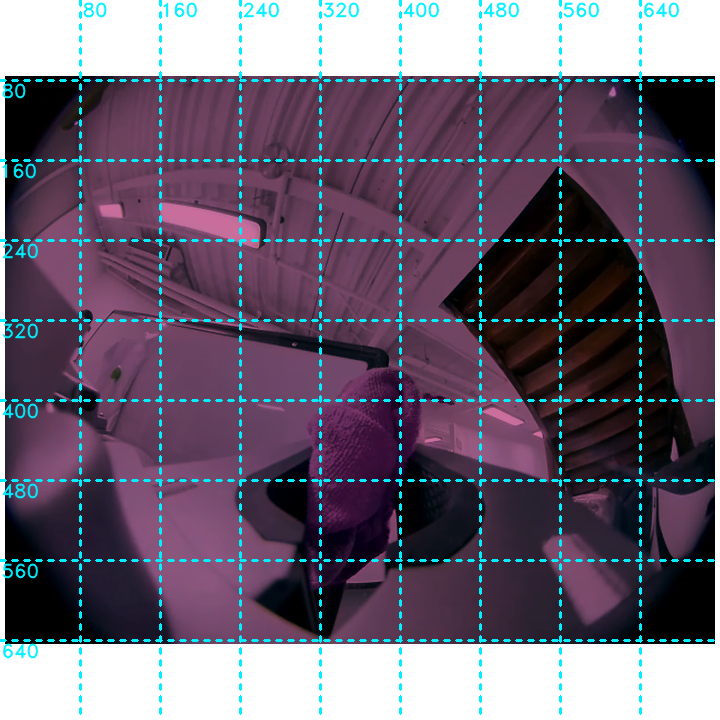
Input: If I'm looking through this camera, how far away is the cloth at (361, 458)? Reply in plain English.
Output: Its depth is about 6.0 cm.
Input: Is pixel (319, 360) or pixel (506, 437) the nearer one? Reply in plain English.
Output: That's pixel (319, 360).
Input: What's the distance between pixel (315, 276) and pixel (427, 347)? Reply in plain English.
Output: That's roughly 132.0 cm.
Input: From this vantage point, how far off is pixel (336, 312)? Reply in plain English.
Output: It's 167.0 cm away.
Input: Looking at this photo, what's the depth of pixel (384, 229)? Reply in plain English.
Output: Somewhere near 85.5 cm.
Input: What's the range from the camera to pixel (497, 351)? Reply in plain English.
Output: It's roughly 108.5 cm from the lens.
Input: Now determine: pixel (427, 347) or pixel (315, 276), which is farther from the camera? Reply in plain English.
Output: It would be pixel (427, 347).
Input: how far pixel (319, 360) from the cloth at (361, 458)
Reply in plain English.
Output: About 13.1 cm apart.
